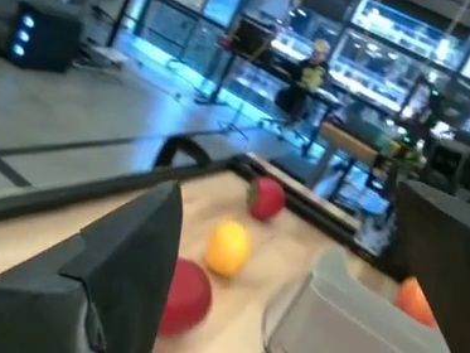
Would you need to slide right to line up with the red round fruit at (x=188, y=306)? No
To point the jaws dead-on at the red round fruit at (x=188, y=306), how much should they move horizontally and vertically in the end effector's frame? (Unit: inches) Move 2.6 inches left and 8.2 inches down.
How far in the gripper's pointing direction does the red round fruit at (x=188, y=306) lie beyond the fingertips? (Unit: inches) Something like 7.2 inches.
